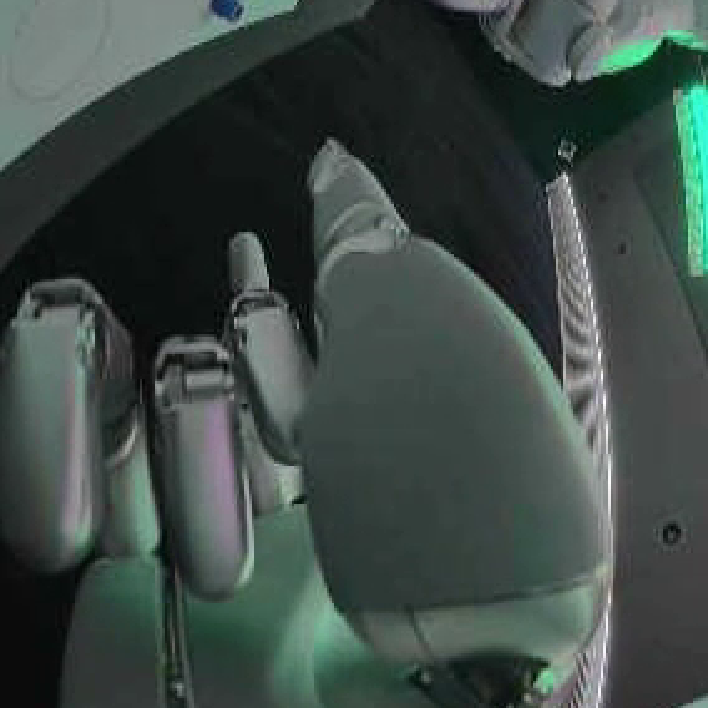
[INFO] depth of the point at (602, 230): 76.5 in
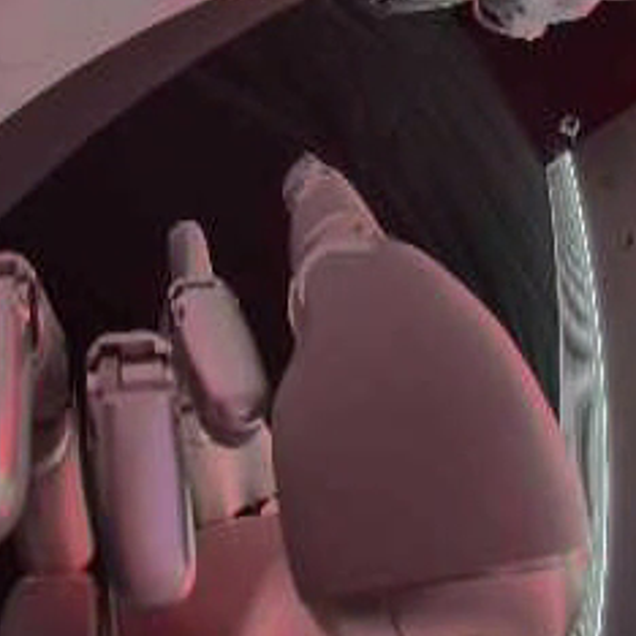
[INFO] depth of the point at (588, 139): 90.3 in
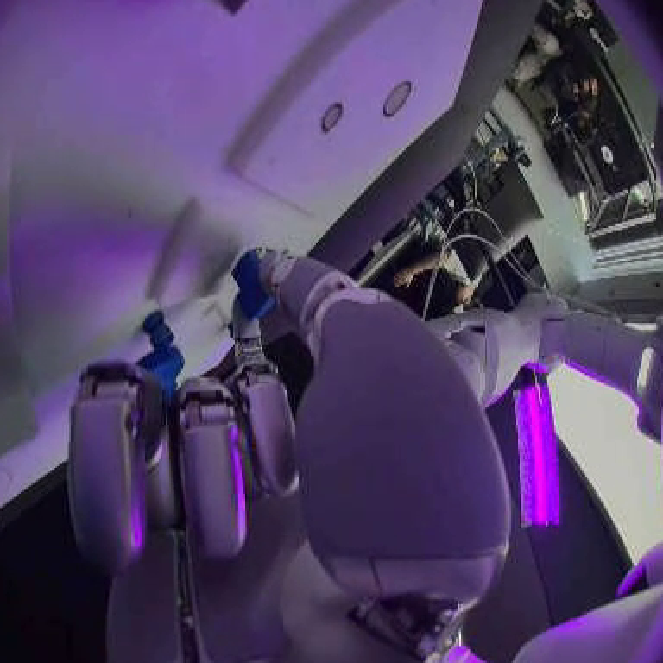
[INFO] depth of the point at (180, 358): 6.3 in
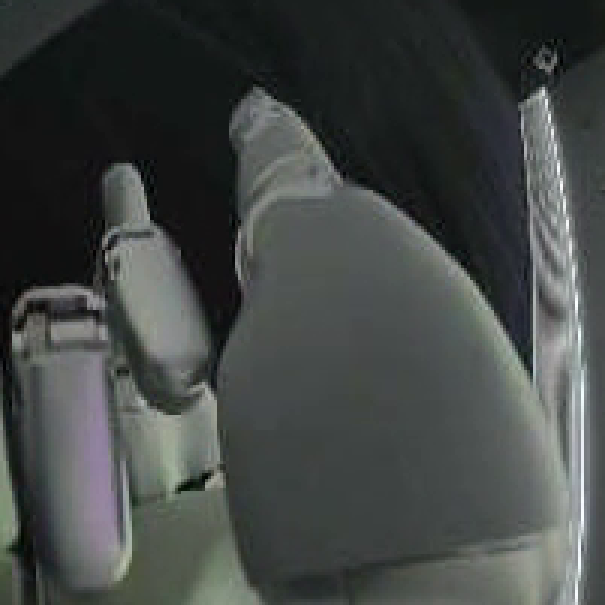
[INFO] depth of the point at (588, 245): 73.5 in
